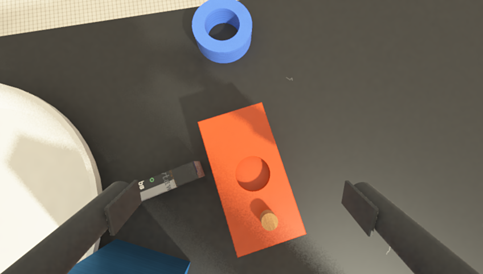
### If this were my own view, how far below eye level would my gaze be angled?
83°

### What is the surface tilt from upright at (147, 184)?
90°

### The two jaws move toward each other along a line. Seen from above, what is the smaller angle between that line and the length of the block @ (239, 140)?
72°

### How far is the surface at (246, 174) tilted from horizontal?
0°

